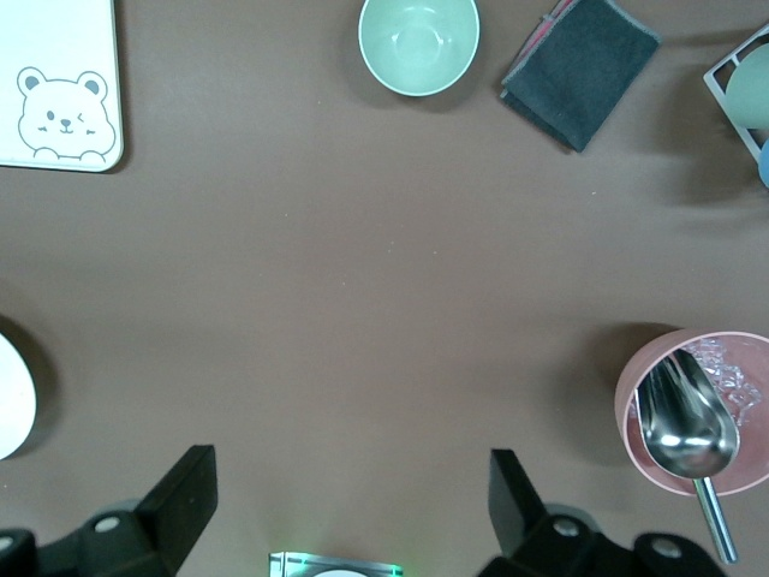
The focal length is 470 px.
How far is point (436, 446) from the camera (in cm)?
62.0
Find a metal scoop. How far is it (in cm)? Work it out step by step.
Pixel: (692, 420)
Endpoints: (675, 475), (738, 434)
Apparent size = sqrt((738 - 675)^2 + (475 - 434)^2) = 75 px
Actual size: about 8.1 cm
Distance from the camera = focal length * actual size / apparent size = 470 * 8.1 / 75 = 50.8 cm
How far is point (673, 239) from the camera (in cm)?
54.5
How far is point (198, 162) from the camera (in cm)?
54.7
